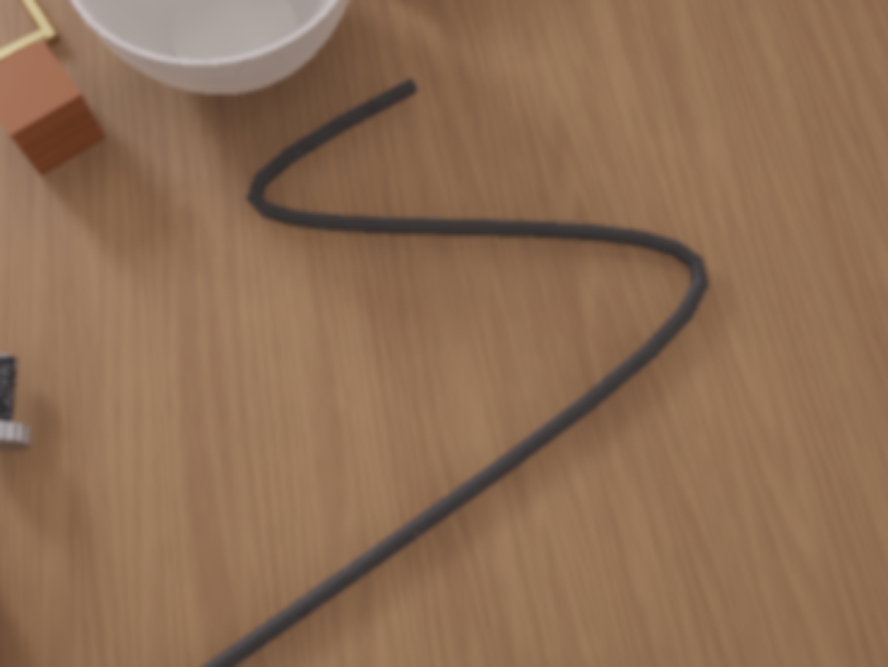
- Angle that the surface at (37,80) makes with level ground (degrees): 0°
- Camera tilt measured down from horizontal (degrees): 70°
